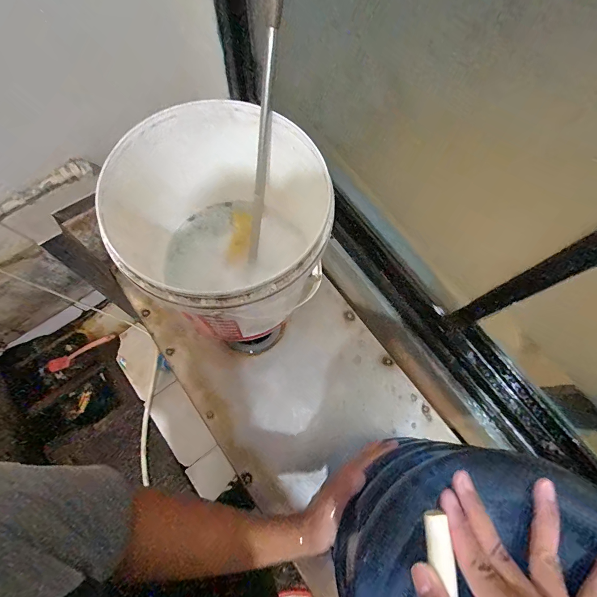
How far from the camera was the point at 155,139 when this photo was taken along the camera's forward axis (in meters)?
0.509

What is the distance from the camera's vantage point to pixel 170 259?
2.132 ft

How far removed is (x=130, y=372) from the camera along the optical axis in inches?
55.82

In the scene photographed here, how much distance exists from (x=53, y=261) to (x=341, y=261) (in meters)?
0.936

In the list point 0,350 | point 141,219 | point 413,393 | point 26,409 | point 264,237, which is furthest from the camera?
point 26,409

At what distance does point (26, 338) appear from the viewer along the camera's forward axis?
1260mm

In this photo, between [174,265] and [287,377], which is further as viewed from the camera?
[287,377]

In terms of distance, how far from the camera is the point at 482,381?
678 millimetres

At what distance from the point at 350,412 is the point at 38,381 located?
1353mm

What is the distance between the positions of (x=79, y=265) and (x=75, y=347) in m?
0.432

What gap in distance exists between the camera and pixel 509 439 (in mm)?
653

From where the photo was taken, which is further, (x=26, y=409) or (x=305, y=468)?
(x=26, y=409)

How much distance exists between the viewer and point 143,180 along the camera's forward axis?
0.554 m

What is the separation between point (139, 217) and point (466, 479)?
591 millimetres

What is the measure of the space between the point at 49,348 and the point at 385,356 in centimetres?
133.3

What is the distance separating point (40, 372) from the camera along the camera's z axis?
139.0 cm

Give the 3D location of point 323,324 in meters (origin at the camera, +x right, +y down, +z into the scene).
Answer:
(0.053, 0.055, 0.739)

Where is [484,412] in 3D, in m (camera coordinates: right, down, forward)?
(0.363, 0.223, 0.682)

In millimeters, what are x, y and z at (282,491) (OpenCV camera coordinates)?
(-28, 336, 609)

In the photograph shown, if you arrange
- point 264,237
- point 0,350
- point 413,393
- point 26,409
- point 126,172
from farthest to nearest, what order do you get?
point 26,409
point 0,350
point 264,237
point 413,393
point 126,172

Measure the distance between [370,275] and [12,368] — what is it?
1.374 metres

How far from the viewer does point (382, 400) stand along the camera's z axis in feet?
2.220
